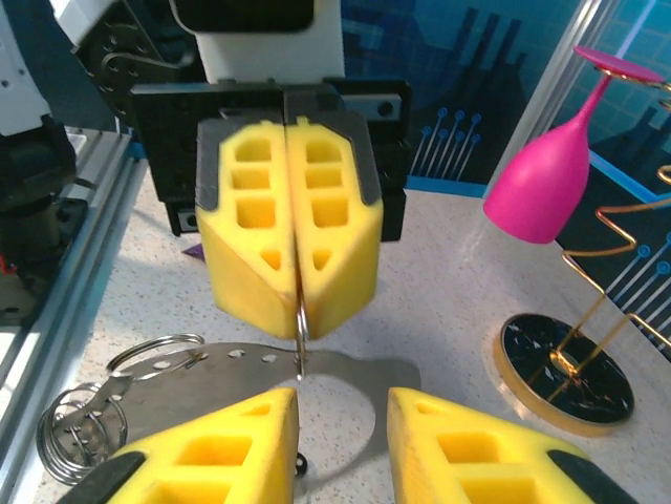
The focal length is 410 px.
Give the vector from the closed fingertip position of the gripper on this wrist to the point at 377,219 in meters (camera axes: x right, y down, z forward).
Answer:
(0.010, -0.044, 0.018)

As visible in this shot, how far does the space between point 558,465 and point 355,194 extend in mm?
77

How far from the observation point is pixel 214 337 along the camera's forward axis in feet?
1.335

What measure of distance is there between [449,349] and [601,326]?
0.879 feet

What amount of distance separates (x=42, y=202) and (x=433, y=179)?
686mm

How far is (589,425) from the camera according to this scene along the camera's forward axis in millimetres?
407

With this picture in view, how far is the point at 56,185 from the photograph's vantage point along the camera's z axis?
0.374 m

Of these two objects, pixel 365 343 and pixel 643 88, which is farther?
pixel 643 88

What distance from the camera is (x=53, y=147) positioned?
1.182 ft

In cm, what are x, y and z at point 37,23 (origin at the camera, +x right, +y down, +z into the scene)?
(-41.0, -31.8, 55.7)

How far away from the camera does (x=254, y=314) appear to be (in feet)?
0.349

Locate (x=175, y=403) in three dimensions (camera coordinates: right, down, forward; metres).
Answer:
(-0.136, 0.124, 0.344)

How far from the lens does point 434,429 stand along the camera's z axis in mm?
71

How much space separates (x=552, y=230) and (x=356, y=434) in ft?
0.893

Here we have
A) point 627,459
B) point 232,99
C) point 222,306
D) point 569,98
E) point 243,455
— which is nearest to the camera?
point 243,455

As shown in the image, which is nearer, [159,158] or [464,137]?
[159,158]

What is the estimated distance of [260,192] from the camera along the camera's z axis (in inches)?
4.40

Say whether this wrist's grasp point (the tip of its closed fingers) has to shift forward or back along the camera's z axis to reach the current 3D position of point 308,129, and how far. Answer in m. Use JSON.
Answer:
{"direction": "forward", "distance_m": 0.034}

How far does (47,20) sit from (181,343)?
0.503 metres

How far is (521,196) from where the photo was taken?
39.8cm

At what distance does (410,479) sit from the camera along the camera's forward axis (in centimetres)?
6.8

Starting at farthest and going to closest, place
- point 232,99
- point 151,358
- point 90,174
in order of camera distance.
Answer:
point 90,174, point 151,358, point 232,99

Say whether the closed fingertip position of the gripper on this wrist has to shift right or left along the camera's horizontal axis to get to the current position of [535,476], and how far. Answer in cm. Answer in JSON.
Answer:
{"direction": "right", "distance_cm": 2.7}

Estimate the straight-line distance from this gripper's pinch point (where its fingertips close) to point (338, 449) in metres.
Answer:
0.286

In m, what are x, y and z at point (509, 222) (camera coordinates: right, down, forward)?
(0.174, -0.035, 0.415)

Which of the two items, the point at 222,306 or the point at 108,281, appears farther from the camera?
the point at 108,281

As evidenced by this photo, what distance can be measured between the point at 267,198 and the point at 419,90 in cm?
70.0
